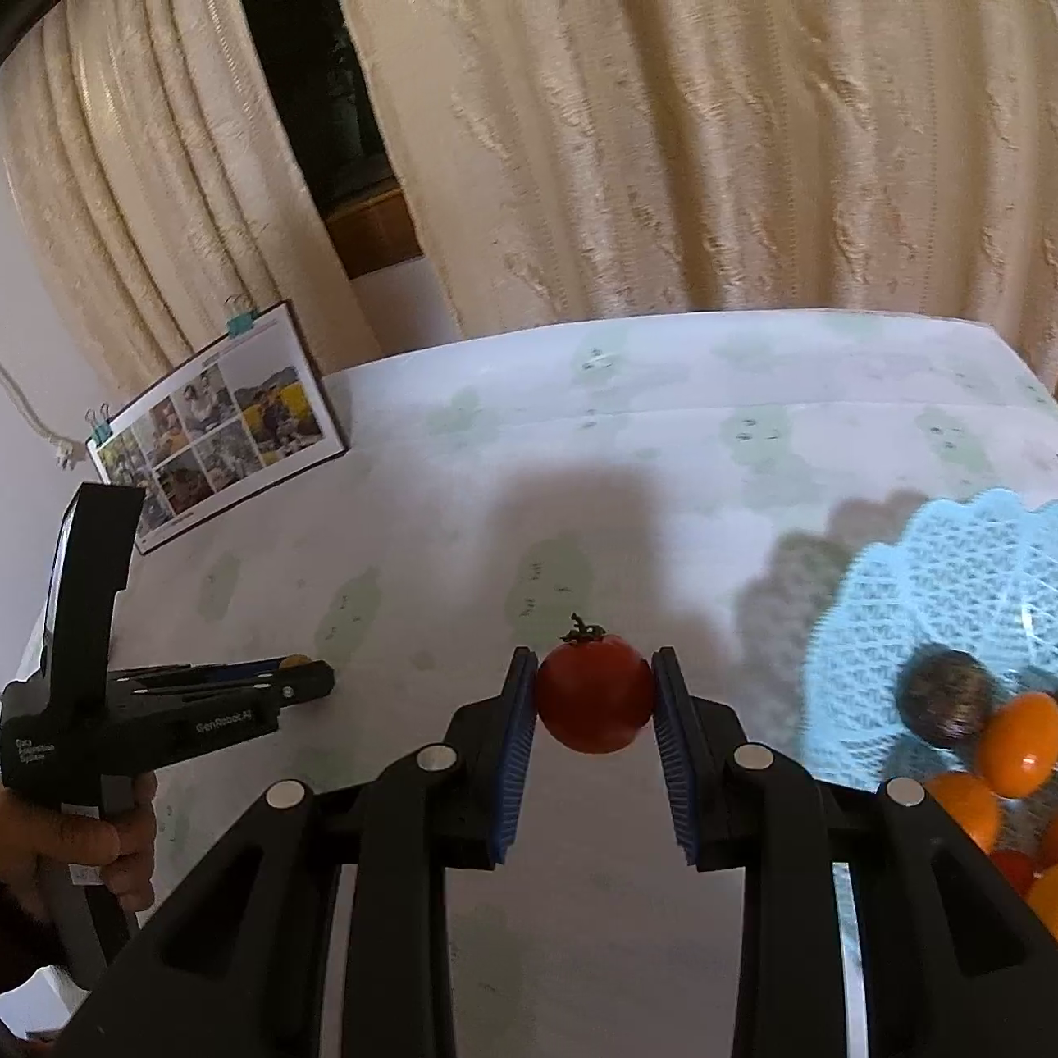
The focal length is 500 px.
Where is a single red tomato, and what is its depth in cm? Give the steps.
Pixel: (594, 695)
Opposite edges: (544, 658), (644, 728)
Size in the image = sqrt((644 - 544)^2 + (728 - 658)^2) = 122 px
Physical size ≈ 2.9 cm
Depth = focal length * physical size / size in the image = 500 * 2.9 / 122 = 11.9 cm
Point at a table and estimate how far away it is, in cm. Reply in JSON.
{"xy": [678, 394], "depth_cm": 33.7}
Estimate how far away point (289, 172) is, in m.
0.447
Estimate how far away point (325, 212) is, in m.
0.579
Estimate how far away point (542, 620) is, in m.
0.242
